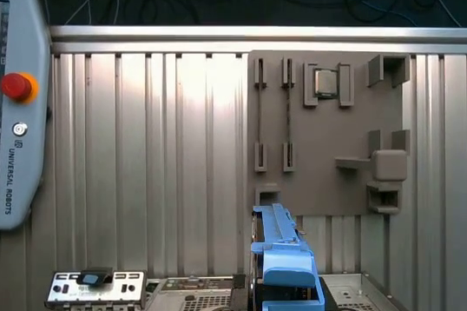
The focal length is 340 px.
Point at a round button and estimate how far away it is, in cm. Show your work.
Location: (16, 87)
Endpoints: (9, 96), (23, 75)
Size in pixels = sqrt((23 - 9)**2 + (96 - 75)**2) = 25 px
Real size ~ 2.9 cm
Distance from the camera = focal length * real size / size in pixels = 340 * 2.9 / 25 = 39.4 cm
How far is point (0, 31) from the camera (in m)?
0.418
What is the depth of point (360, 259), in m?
0.466
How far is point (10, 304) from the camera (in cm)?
44.8
